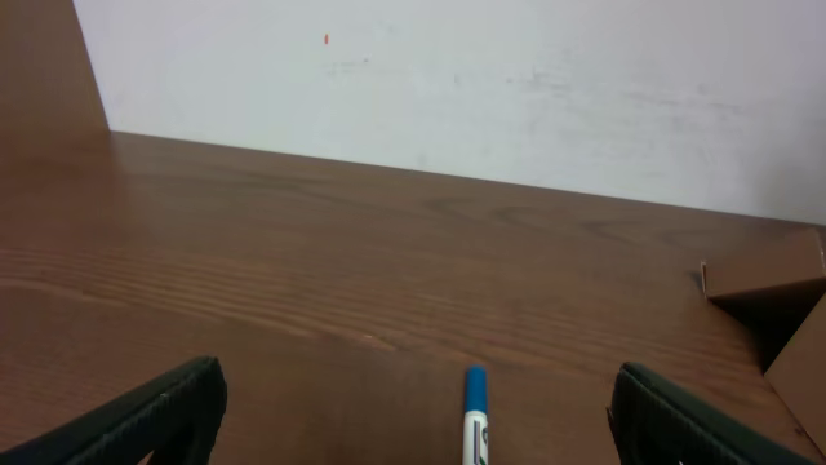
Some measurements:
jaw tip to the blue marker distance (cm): 17.8
